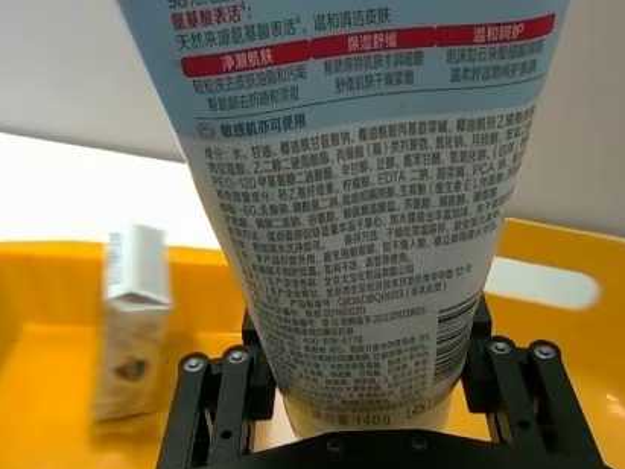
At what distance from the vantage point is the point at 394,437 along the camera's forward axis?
0.402ft

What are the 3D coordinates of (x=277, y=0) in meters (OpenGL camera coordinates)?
(-0.004, 0.030, -0.075)

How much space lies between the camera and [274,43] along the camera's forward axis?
0.257 ft

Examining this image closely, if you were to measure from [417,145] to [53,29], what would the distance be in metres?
0.528

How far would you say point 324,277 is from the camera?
112 mm

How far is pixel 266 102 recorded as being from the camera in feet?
0.276

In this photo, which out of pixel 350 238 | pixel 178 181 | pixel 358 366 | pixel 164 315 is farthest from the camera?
pixel 178 181

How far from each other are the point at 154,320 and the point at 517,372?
0.221 meters

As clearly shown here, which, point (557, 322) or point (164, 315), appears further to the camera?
point (557, 322)

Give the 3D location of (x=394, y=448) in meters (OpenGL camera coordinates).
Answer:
(0.016, -0.043, -0.120)

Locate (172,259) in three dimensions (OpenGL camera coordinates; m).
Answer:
(-0.089, -0.016, -0.388)

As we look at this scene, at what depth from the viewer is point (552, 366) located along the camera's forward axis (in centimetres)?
15.0

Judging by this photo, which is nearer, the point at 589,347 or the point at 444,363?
the point at 444,363

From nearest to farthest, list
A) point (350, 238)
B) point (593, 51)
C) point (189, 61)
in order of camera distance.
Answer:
point (189, 61) → point (350, 238) → point (593, 51)

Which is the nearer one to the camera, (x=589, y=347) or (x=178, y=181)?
(x=589, y=347)

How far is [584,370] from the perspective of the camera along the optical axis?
1.366ft

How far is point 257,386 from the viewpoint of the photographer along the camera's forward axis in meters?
0.149

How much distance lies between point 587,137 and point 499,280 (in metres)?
0.141

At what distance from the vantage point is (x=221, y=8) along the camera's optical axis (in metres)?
0.075

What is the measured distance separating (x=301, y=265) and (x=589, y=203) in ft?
1.609

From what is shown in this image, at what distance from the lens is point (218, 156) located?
0.092 m

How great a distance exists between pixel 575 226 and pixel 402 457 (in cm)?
49.0

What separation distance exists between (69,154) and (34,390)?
26.5cm
